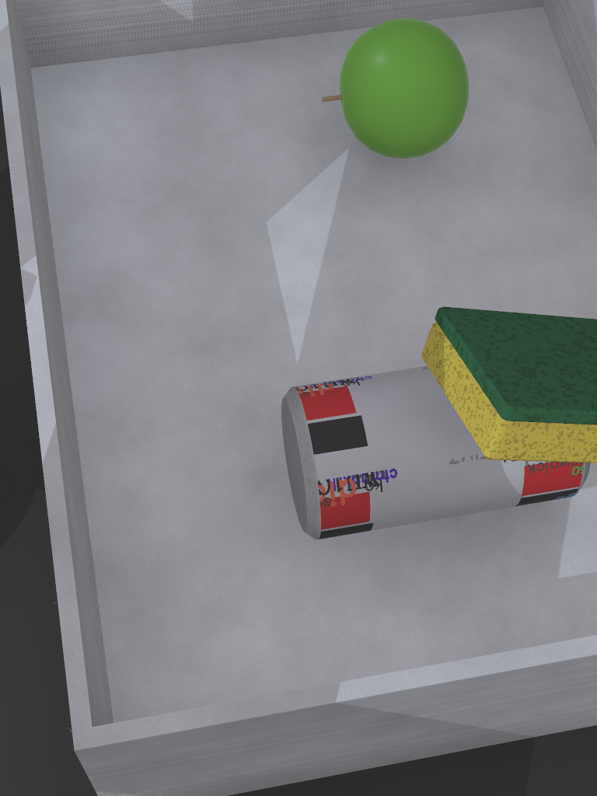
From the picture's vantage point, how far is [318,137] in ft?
2.212

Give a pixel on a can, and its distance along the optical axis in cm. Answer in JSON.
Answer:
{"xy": [399, 457], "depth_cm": 52.1}

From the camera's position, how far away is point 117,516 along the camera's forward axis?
57.0cm

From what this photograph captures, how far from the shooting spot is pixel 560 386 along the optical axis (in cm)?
47.4

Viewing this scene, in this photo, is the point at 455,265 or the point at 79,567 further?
the point at 455,265

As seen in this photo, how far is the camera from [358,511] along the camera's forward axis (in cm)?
52.6

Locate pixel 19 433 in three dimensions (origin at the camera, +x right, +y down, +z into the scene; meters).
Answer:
(-0.128, 0.016, 0.591)

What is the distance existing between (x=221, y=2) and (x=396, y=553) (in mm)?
308

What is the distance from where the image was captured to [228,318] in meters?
0.620

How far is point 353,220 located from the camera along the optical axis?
0.650 metres

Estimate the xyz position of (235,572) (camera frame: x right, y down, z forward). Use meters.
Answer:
(-0.028, 0.076, 0.560)

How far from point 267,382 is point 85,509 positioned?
10.6cm

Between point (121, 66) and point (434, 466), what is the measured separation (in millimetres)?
307

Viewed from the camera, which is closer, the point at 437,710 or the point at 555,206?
the point at 437,710

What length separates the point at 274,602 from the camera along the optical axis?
554 millimetres

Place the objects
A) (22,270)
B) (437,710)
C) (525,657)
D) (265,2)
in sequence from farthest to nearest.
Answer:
(265,2), (22,270), (437,710), (525,657)

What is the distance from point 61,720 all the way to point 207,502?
4.44 inches

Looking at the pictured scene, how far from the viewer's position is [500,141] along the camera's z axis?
67.7 cm
